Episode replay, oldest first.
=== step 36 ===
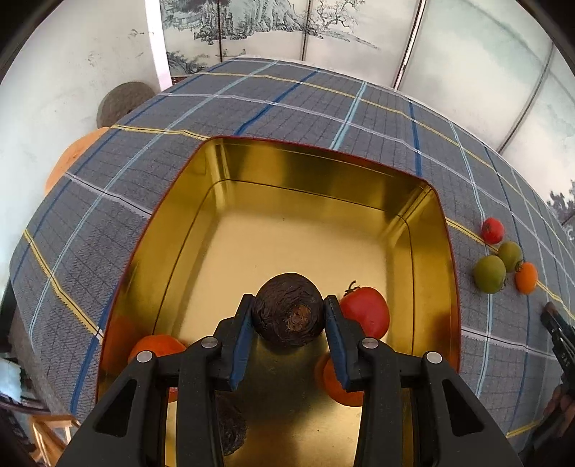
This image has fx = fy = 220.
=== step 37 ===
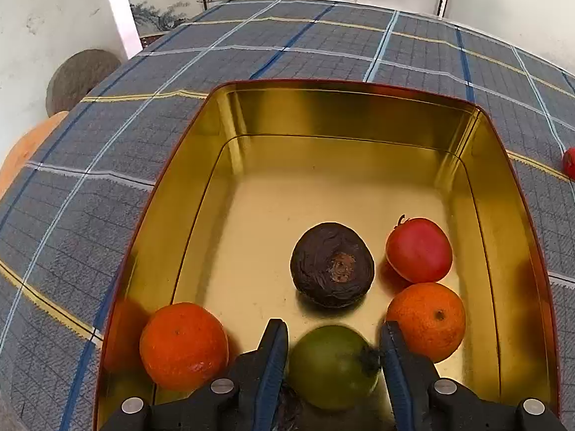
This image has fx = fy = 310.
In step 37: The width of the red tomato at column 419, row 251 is 34 mm.
